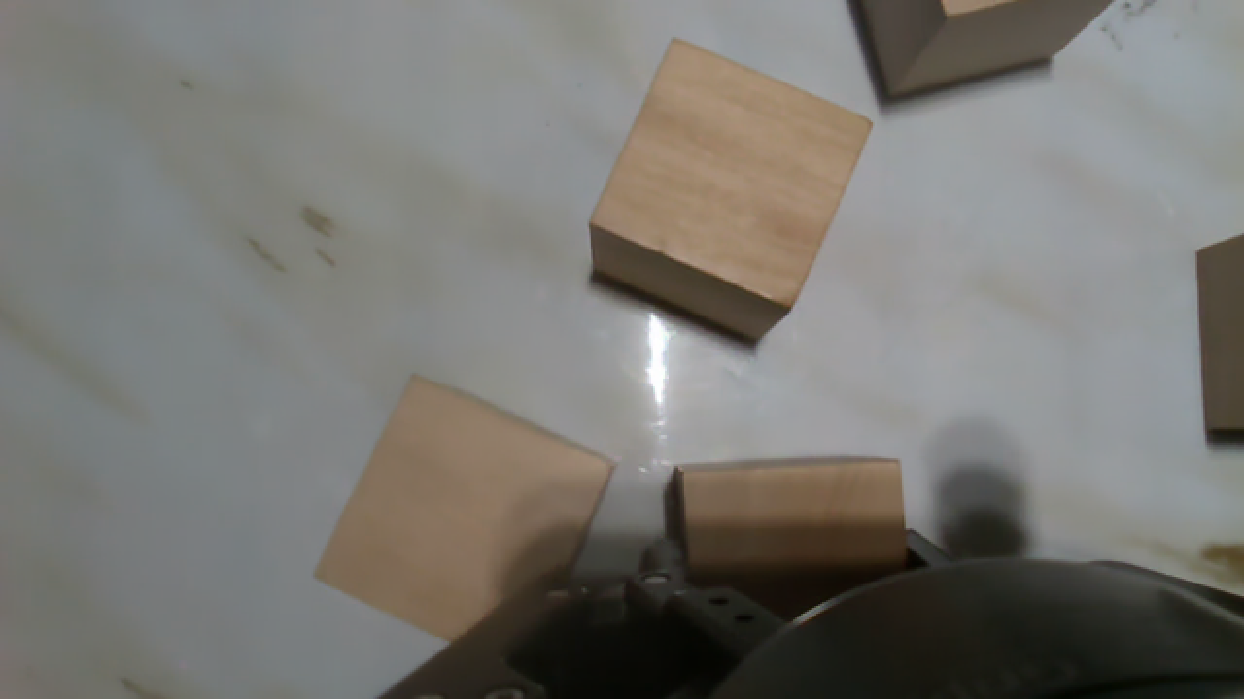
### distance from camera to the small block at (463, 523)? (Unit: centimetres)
19.1 cm

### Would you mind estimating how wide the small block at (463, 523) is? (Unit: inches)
1.9 in

